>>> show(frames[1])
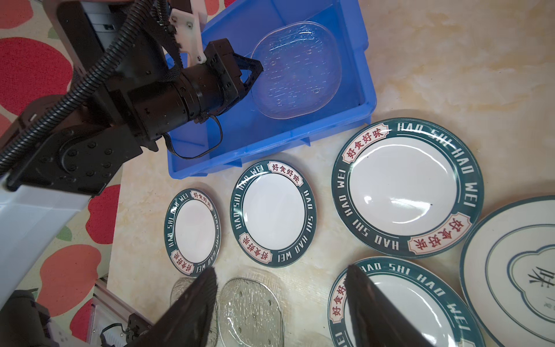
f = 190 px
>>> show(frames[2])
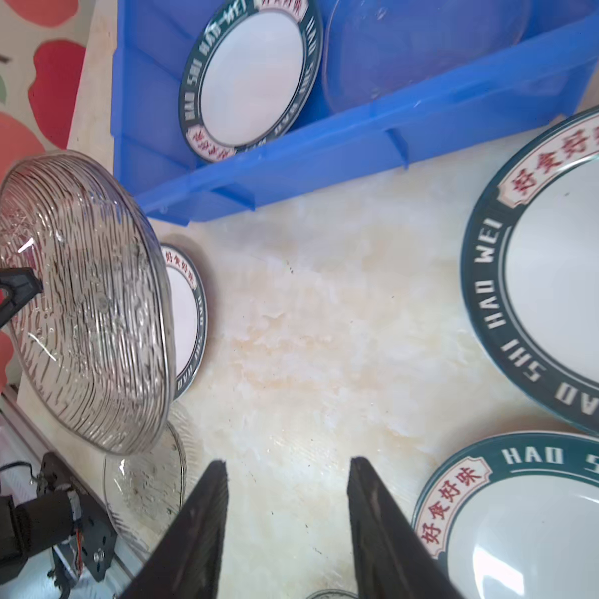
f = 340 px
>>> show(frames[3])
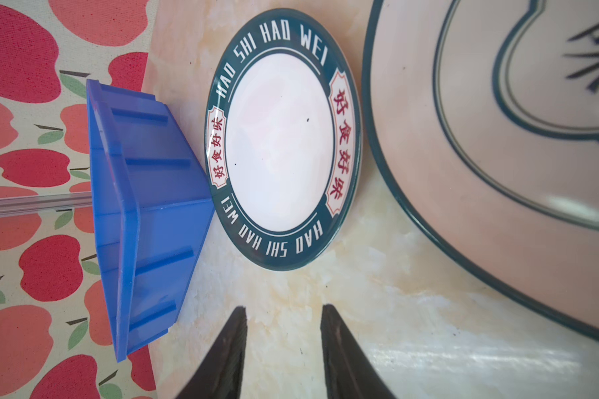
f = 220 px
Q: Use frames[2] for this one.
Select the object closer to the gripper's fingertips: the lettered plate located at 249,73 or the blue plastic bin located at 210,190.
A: blue plastic bin
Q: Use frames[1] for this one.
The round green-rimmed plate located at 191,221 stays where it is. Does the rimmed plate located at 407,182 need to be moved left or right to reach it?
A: left
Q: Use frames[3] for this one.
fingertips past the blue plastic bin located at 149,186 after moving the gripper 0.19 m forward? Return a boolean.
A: true
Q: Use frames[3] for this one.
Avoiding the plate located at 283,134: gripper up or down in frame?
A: down
